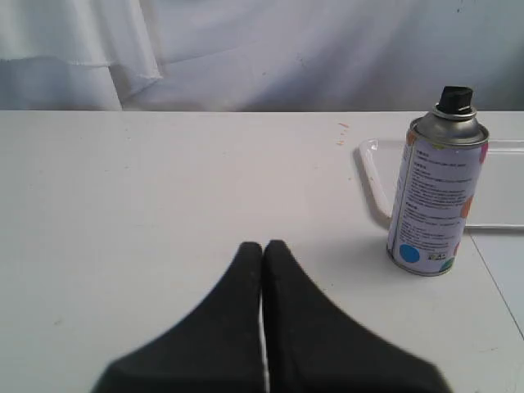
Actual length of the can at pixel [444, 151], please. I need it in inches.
6.5 inches
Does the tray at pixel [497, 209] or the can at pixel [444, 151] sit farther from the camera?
the tray
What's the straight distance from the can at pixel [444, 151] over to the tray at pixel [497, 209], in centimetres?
19.4 centimetres
